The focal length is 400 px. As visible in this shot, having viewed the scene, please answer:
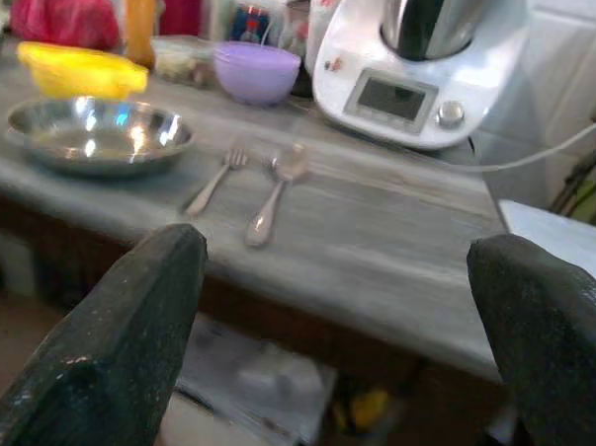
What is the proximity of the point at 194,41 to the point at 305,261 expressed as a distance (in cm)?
60.1

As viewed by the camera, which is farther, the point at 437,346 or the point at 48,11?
the point at 48,11

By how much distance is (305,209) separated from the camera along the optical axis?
37.3 cm

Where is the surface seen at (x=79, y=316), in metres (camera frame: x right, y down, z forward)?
(-0.035, 0.015, 0.063)

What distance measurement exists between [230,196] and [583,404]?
32.4 cm

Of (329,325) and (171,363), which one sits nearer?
(171,363)

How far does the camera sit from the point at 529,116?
82.6cm

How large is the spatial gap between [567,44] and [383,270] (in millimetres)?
734

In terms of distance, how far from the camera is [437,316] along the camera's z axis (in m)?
0.279

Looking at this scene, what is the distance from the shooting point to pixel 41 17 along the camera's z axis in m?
0.679

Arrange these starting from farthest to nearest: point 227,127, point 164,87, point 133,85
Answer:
point 164,87, point 227,127, point 133,85

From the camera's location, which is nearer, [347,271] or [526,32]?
[347,271]

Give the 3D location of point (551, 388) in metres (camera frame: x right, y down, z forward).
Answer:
(0.044, 0.029, 0.070)

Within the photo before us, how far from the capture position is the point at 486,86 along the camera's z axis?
59.0 cm

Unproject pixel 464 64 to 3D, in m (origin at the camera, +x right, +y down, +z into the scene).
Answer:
(0.251, -0.240, 0.609)

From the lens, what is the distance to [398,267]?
1.052ft

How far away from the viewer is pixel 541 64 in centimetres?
78.6

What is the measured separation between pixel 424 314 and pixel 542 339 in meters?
0.215

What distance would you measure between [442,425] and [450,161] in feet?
1.347

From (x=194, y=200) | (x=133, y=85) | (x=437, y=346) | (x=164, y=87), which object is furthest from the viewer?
(x=164, y=87)

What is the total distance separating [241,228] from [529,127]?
75.7 cm

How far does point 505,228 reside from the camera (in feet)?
1.492

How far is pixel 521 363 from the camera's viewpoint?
0.078 metres
